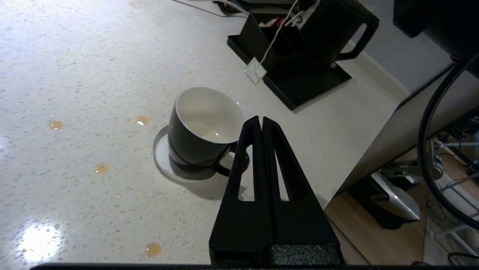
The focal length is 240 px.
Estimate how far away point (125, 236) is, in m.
0.260
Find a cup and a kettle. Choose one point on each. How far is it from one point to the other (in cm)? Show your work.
Cup: pixel (207, 120), depth ≈ 34.8 cm
Kettle: pixel (338, 17), depth ≈ 58.1 cm
Difference across the image ≈ 38.6 cm
Depth difference = 58.1 - 34.8 = 23.3 cm
Total distance = √(difference across the image² + depth difference²) = √(38.6² + 23.3²) = 45.1 cm
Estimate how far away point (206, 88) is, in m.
0.316
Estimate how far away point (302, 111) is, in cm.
55.5
